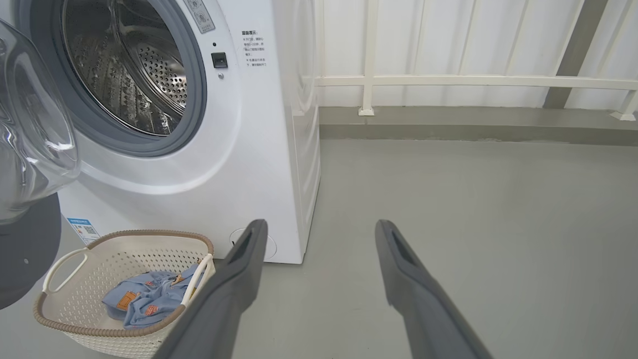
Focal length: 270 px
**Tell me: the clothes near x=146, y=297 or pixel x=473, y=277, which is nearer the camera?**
The clothes near x=146, y=297

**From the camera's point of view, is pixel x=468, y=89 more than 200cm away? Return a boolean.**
False

